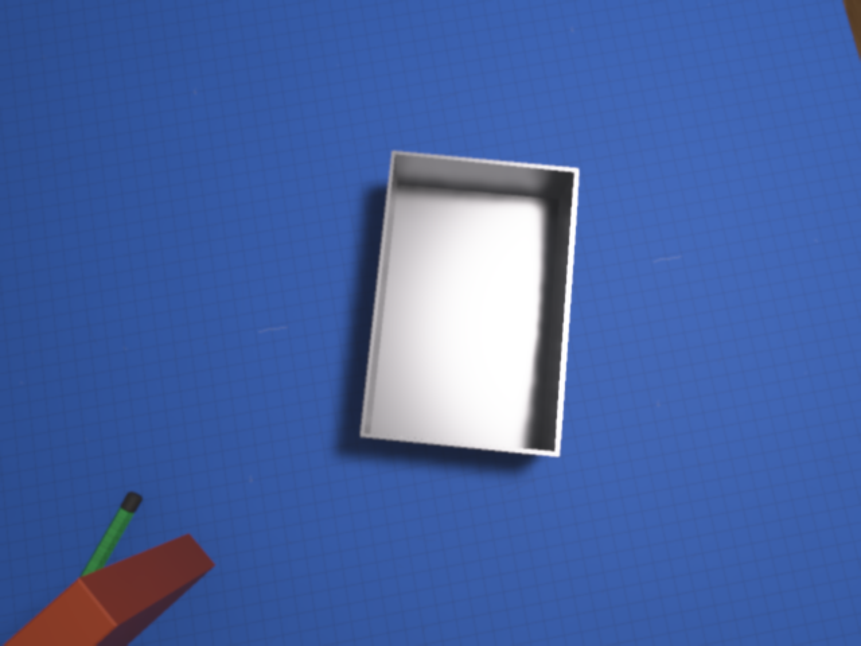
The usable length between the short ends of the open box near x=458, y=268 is 14.9 cm.
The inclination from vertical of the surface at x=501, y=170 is 1°.
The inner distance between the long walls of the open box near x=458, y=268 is 9.7 cm.
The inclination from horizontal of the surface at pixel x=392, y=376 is 0°.
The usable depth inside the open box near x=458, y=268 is 4.7 cm.
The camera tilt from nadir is 9°.
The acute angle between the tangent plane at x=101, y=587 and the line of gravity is 0°.
